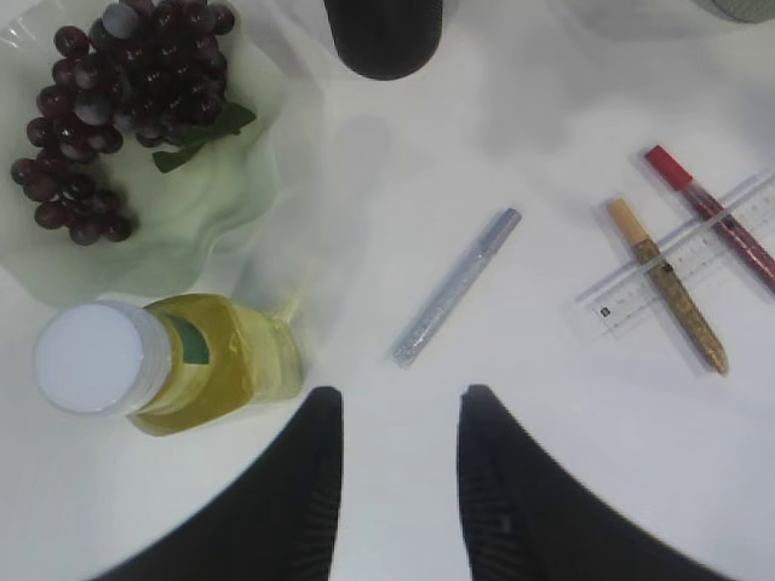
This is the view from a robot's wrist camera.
What's the approach-axis offset to the pale green plate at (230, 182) from the fingertips?
Around 0.310 metres forward.
the depth at the yellow bottle?
It's about 0.225 metres away.
Which way to the silver glue pen from the tool tip, left or right?
That's right.
Which way is the yellow bottle, left or right of the gripper jaws?
My answer: left.
On which side, left or right, of the fingers is the pale green plate?
Looks like left.
how much further forward from fingertips to the silver glue pen
0.264 metres.
